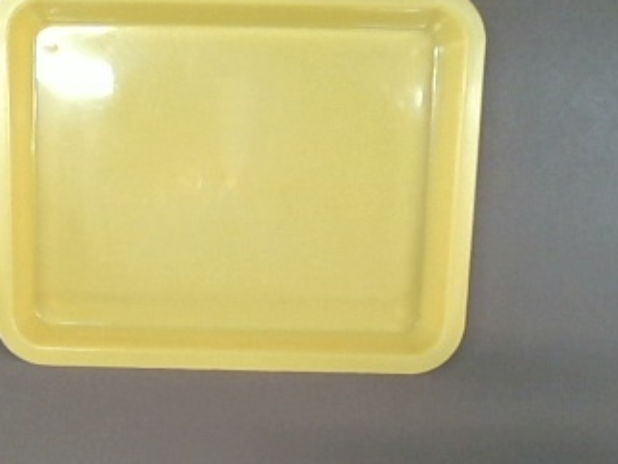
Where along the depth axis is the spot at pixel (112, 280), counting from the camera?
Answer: about 53.1 centimeters
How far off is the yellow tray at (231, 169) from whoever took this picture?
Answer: about 53.6 centimeters
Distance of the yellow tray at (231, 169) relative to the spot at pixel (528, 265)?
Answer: about 22.8 centimeters
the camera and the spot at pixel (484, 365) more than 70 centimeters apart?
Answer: no
